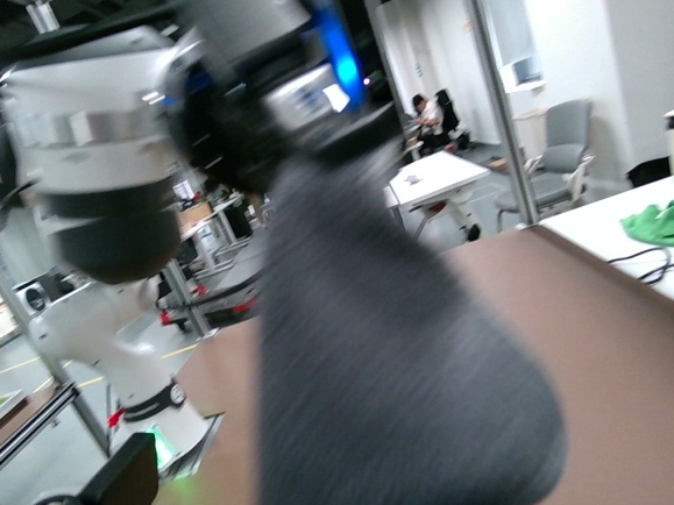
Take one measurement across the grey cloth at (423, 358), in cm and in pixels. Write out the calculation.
True size ~ 6.9 cm
Edge pixels: (259, 358), (533, 358)
Size in pixels = 533 - 259 = 274 px
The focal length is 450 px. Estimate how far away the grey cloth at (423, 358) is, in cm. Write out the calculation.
Depth = focal length * true size / size in pixels = 450 * 6.9 / 274 = 11.3 cm
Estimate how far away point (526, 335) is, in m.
0.85
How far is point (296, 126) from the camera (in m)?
0.20
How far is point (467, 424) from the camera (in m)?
0.10
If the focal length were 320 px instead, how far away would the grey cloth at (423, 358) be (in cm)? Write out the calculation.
Depth = focal length * true size / size in pixels = 320 * 6.9 / 274 = 8.1 cm
